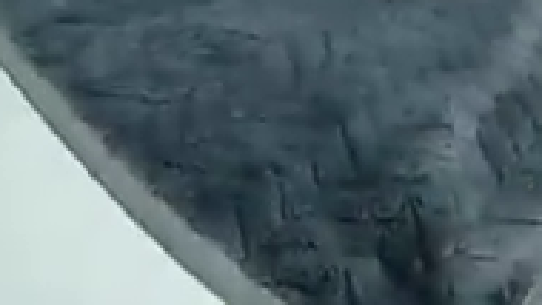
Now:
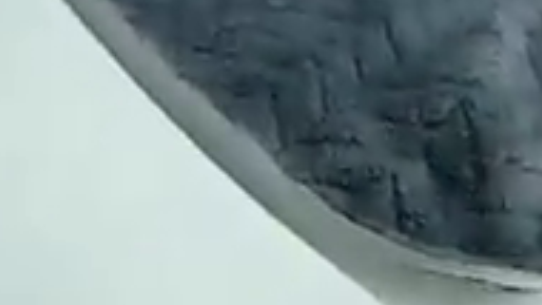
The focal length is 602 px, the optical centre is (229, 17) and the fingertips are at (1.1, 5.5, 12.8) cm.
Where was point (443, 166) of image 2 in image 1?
[394, 260]
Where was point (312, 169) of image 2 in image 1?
[273, 273]
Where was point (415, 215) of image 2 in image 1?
out of view
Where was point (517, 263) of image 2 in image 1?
out of view
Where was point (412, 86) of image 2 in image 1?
[365, 186]
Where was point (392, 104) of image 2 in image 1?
[346, 204]
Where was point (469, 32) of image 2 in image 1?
[420, 128]
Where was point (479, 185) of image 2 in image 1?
[428, 275]
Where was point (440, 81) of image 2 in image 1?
[392, 180]
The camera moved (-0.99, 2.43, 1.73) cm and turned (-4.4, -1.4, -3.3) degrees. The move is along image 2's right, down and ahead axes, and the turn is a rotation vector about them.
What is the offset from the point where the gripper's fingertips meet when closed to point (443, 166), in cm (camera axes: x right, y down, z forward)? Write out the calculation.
In image 1: (394, 260)
Lens distortion: too large to triangulate
Depth ≈ 16.3 cm
Right of the camera ≈ 6.2 cm
Down from the camera ≈ 4.3 cm
Offset = (right, down, depth) - fingertips = (6.2, 4.3, 16.3) - (1.1, 5.5, 12.8) = (5.1, -1.2, 3.5) cm
Is that point where the fingertips would close? no
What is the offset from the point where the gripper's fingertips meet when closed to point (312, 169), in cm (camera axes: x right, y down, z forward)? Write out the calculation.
In image 1: (273, 273)
Lens distortion: too large to triangulate
Depth ≈ 16.3 cm
Right of the camera ≈ 2.3 cm
Down from the camera ≈ 4.3 cm
Offset = (right, down, depth) - fingertips = (2.3, 4.3, 16.3) - (1.1, 5.5, 12.8) = (1.2, -1.2, 3.5) cm
Is that point where the fingertips would close? no
